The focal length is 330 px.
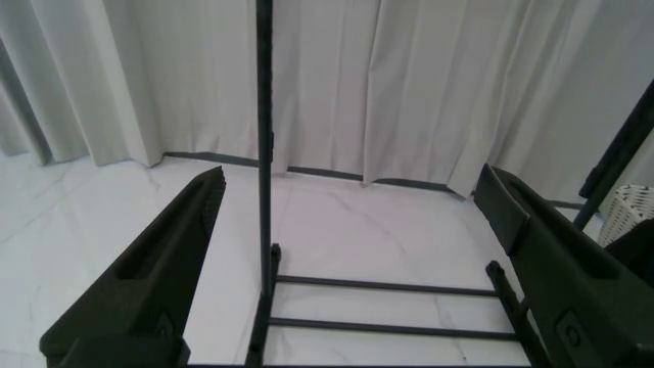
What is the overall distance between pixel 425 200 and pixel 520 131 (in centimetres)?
43.8

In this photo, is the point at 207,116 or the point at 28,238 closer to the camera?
the point at 28,238

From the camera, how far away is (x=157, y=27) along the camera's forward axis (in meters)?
1.205

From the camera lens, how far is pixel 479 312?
95.3 centimetres

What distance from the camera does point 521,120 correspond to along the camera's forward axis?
3.939ft

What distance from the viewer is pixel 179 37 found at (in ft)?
4.040

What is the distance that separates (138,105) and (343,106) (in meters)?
0.801

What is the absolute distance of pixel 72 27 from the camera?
112.2 centimetres

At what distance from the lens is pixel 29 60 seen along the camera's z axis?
1.158 metres

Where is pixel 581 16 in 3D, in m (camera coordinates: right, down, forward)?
(0.817, -0.540, 1.041)

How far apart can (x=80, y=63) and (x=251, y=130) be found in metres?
0.652

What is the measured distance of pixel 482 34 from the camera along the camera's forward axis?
1.143 metres

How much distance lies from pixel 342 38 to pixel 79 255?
3.671 feet

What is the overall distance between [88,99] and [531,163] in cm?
176.4

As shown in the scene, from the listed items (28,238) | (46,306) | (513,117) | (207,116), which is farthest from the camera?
(207,116)

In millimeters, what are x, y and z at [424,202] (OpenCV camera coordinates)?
(417, 69, 1387)

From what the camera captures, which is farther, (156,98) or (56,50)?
(156,98)

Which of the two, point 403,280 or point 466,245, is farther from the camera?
point 466,245

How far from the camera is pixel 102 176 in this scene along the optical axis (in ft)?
4.316

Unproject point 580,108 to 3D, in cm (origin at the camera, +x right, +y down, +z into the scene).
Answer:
(95.3, -29.0, 122.0)

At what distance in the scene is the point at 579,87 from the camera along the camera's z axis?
1.175 metres

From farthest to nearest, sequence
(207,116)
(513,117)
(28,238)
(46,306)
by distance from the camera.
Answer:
(207,116)
(513,117)
(28,238)
(46,306)

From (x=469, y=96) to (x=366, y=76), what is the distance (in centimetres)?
40.9
